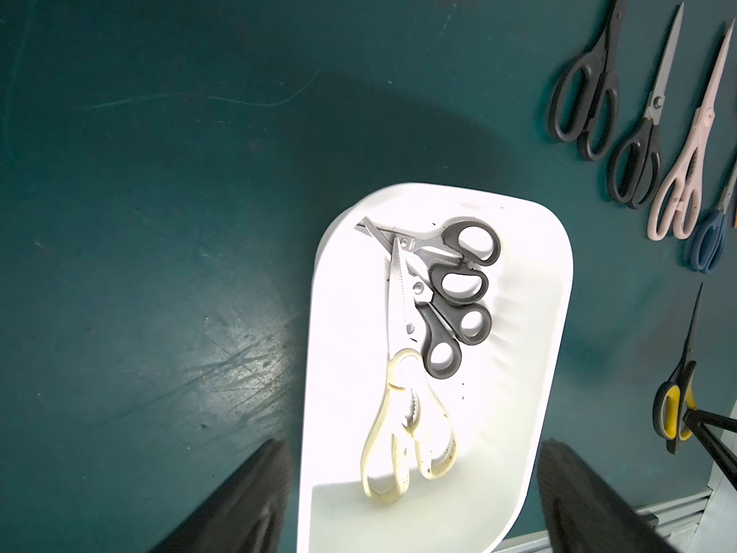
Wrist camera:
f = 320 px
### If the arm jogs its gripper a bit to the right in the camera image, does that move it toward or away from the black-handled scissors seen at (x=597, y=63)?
toward

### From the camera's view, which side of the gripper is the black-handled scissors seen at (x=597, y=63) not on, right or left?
left

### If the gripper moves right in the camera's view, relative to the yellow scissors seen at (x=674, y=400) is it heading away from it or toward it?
toward it

